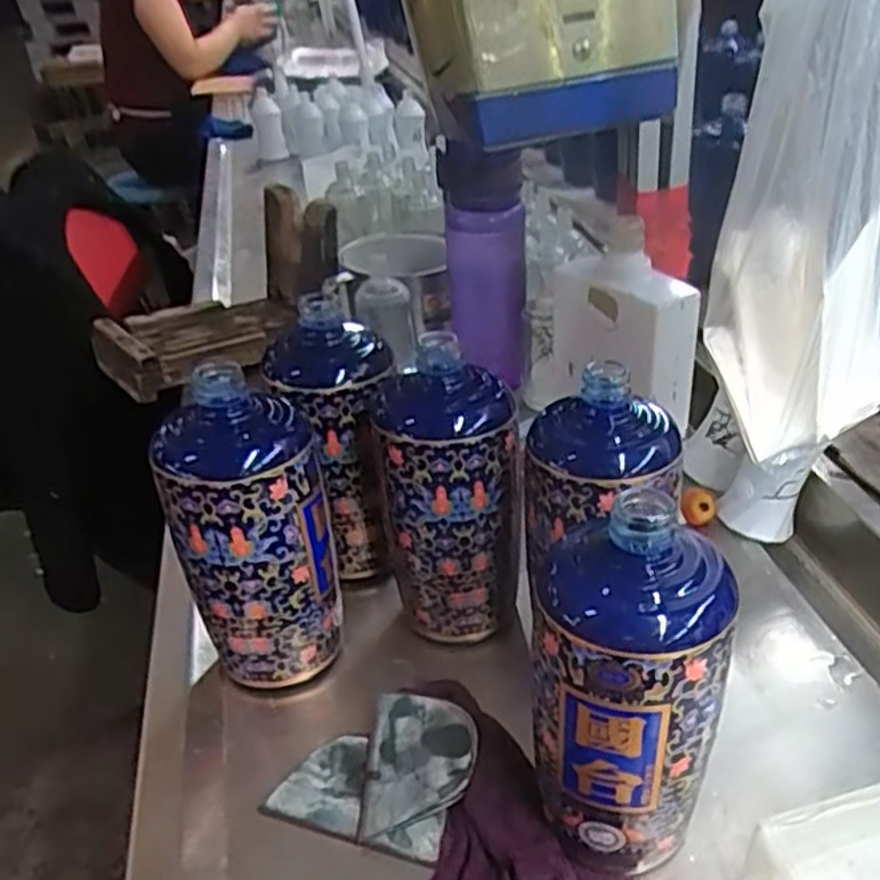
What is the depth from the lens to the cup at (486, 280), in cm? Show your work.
Edge pixels: (480, 150), (492, 374)
Physical span across the line of sight ≈ 20.8 cm
Apparent span = √((492 − 480)² + (374 − 150)²) = 224 px
Focal length ≈ 820 px
Depth = focal length × physical span / apparent span = 820 × 20.8 / 224 = 76.1 cm
